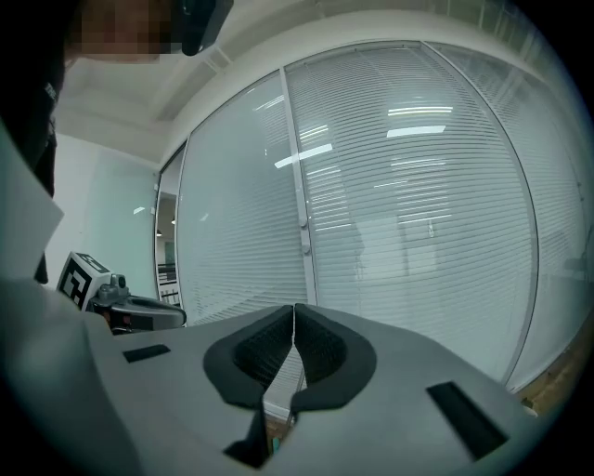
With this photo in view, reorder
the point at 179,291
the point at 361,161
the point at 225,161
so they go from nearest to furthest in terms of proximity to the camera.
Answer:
the point at 361,161 → the point at 225,161 → the point at 179,291

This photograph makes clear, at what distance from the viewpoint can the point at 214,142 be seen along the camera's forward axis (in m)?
0.87

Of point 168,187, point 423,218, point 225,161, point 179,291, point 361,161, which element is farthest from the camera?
point 168,187

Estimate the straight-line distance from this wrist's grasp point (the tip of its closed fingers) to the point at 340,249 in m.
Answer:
0.42

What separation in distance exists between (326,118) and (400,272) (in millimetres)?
715

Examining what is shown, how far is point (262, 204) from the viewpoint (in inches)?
25.42

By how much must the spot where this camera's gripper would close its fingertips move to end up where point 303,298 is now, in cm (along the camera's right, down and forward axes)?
(3.7, 20.3, 43.3)

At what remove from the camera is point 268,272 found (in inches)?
24.12

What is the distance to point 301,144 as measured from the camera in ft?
1.89

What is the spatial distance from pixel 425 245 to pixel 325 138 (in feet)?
1.87

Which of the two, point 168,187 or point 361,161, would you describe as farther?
point 168,187

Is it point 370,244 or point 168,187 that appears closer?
point 370,244

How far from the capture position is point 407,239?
399 millimetres

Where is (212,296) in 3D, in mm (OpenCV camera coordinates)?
(-530, 383, 775)

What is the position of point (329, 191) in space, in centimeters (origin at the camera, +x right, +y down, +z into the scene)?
(12.7, -17.1, 51.6)

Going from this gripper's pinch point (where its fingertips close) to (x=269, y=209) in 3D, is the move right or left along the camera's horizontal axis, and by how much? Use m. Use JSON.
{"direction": "left", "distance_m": 0.112}

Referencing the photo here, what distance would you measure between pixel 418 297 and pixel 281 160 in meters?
0.79

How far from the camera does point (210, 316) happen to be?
78.6 cm

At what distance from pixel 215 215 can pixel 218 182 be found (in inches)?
8.36

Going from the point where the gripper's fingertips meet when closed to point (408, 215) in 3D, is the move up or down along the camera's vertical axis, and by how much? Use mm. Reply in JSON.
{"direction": "up", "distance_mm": 123}

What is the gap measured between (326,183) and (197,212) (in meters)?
0.90

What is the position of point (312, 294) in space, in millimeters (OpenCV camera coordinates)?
(64, 225, 515)

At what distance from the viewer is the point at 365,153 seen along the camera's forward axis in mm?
466

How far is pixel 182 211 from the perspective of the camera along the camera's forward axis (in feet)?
3.23

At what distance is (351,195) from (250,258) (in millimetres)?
527

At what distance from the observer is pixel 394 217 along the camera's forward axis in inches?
16.54

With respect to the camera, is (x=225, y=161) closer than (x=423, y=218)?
No
